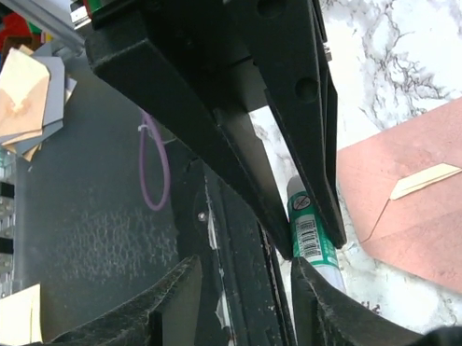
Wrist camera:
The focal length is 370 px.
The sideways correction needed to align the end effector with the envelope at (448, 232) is 18.7 cm to the right.
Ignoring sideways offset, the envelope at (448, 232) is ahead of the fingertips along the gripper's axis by 13.1 cm.
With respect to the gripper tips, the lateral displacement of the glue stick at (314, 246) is 2.9 cm to the right.
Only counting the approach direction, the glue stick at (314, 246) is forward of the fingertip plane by 1.0 cm.
